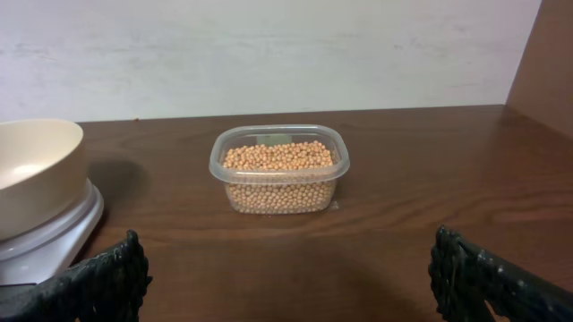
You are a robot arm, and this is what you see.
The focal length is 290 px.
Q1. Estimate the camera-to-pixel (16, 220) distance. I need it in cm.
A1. 25.5 centimeters

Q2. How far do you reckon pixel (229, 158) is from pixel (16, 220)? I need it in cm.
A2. 20.1 centimeters

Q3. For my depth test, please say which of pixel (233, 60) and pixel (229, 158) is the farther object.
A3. pixel (233, 60)

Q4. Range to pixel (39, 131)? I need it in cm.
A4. 34.5 centimeters

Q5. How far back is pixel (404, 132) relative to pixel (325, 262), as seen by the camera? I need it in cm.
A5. 24.2 centimeters

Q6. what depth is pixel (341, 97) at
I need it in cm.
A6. 60.8 centimeters

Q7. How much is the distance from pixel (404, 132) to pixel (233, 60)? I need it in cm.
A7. 34.6 centimeters

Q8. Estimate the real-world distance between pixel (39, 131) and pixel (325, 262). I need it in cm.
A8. 36.5 centimeters

